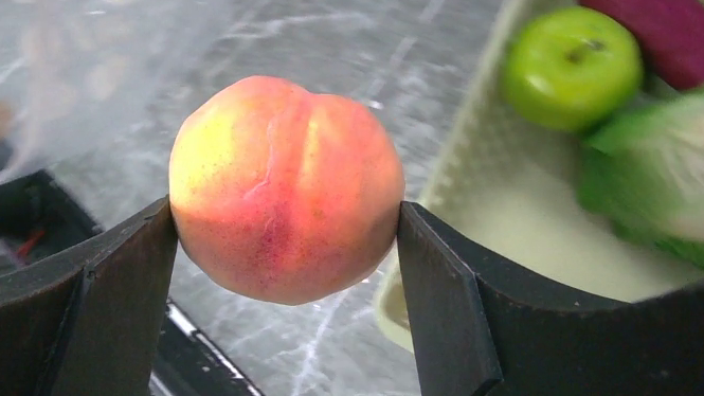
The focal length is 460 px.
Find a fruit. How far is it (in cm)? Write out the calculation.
Position in the image: (286, 171)
Opposite edges: (170, 159), (395, 226)
Size in pixels = sqrt((395 - 170)^2 + (226 - 159)^2) = 235 px
Real size: about 7.1 cm
Depth = focal length * real size / size in pixels = 460 * 7.1 / 235 = 13.9 cm
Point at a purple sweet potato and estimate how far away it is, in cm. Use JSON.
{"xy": [664, 16], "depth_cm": 28.2}
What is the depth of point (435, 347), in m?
0.105
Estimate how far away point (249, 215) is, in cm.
12.5
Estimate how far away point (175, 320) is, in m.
0.425
